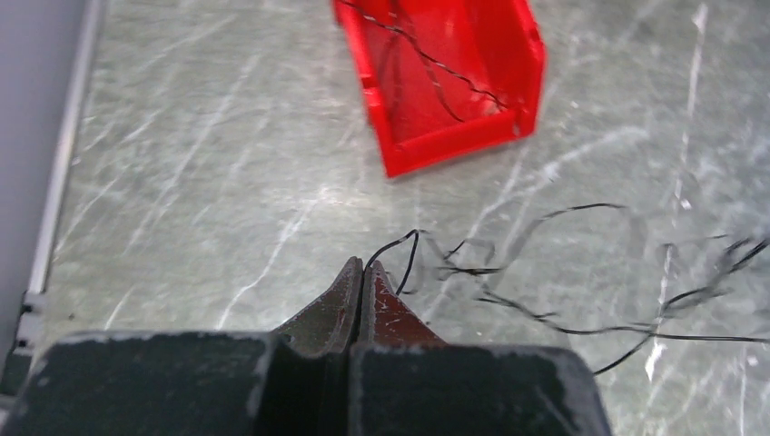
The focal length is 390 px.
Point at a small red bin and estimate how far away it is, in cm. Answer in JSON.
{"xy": [442, 115], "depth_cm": 32.6}
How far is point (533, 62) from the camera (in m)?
0.253
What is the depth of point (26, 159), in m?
0.314
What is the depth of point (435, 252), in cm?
32.4
